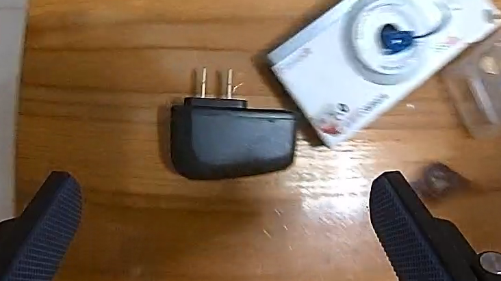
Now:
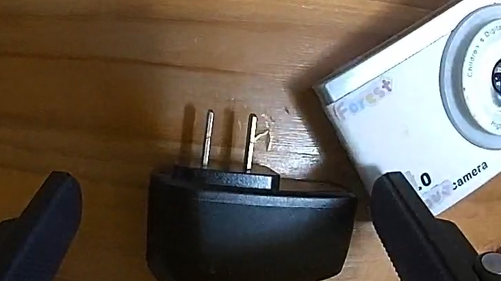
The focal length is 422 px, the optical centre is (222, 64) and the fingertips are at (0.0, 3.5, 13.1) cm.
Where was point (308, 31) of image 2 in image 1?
[264, 21]
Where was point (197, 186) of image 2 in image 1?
[194, 107]
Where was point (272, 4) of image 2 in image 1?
[242, 6]
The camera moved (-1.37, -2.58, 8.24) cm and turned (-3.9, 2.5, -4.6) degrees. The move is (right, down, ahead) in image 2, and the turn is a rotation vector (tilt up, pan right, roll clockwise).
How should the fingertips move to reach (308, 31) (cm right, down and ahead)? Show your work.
Same point in image 1: (264, 21)
Lens distortion: small
With the camera's turn undone = (264, 21) rotated by (3.9, -2.5, 4.6) degrees = (250, -5)
Parallax in x = 250 - 308 = -58 px
Pixels from centre = 250 - 222 = 28 px
Depth = (focal length * move right - pixels from centre * move ahead) / parallax = (422 * (-1.37) - 28 * 8.24) / (-58) = (-578.14 - 230.72) / (-58) = -808.86 / (-58) = 13.9 cm
Right of the camera = (x - centre x) * depth / focal length = (308 - 222) * 13.9 / 422 = 2.8 cm
Down from the camera = (y - centre y) * depth / focal length = (31 - 64) * 13.9 / 422 = -1.1 cm
From the fingertips = (right, down, depth) - fingertips = (2.8, -1.1, 13.9) - (0.0, 3.5, 13.1) = (2.8, -4.6, 0.8) cm
If I closed now, would that point be between the fingertips? no
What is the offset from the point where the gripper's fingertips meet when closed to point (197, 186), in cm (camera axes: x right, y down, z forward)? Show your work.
Same point in image 1: (194, 107)
Lens distortion: small
With the camera's turn undone = (194, 107) rotated by (3.9, -2.5, 4.6) degrees = (173, 75)
Parallax in y = 75 - 186 = -111 px
Pixels from centre = 75 - 64 = 11 px
Depth = (focal length * move down - pixels from centre * move ahead) / parallax = (422 * (-2.58) - 11 * 8.24) / (-111) = (-1088.76 - 90.64) / (-111) = -1179.4 / (-111) = 10.6 cm
Right of the camera = (x - centre x) * depth / focal length = (197 - 222) * 10.6 / 422 = -0.6 cm
Down from the camera = (y - centre y) * depth / focal length = (186 - 64) * 10.6 / 422 = 3.1 cm
From the fingertips = (right, down, depth) - fingertips = (-0.6, 3.1, 10.6) - (0.0, 3.5, 13.1) = (-0.6, -0.4, -2.5) cm
If I closed now, would that point be between the fingertips? yes
